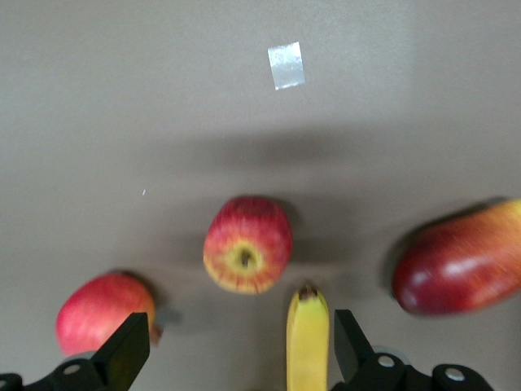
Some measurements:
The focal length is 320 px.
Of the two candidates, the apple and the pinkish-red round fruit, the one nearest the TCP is the apple.
